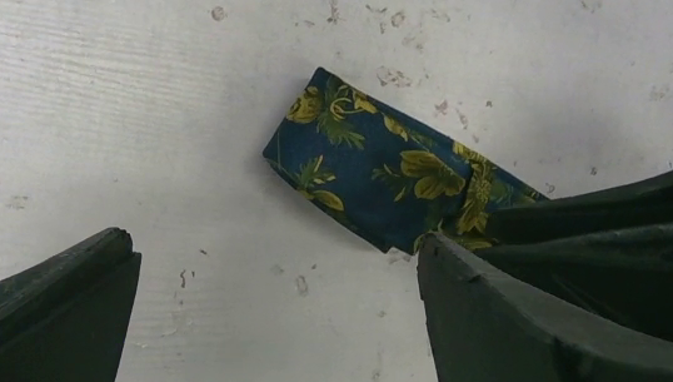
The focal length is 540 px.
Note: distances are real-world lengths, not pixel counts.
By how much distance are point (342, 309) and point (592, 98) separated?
0.213 meters

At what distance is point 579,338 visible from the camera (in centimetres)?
7.8

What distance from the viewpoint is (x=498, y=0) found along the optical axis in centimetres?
32.5

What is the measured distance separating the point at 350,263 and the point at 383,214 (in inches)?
2.24

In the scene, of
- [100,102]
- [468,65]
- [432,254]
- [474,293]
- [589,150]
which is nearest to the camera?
[474,293]

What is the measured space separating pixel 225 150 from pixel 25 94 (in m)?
0.094

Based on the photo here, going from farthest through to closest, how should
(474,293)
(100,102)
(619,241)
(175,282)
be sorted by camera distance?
1. (175,282)
2. (100,102)
3. (619,241)
4. (474,293)

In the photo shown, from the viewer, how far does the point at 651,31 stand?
37.8 cm

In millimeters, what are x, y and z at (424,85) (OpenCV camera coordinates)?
(49, -59, 309)

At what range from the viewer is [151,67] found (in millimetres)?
248

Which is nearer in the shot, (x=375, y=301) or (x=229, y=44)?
(x=229, y=44)

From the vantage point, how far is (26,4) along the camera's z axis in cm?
22.4

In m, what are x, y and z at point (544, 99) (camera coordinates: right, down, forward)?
(0.128, -0.057, 0.345)

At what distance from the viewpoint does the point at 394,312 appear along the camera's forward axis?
1.030ft

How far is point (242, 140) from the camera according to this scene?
0.883 feet

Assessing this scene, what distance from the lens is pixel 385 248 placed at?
261 mm

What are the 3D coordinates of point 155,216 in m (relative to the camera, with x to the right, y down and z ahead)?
(-0.087, 0.012, 0.255)

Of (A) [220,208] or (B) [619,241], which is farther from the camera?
(A) [220,208]

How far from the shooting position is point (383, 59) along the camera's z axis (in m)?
0.297

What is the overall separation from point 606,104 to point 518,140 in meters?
0.075

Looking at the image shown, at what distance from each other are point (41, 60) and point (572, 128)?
0.309 m

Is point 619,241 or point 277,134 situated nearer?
point 619,241

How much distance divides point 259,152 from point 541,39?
19.2 centimetres
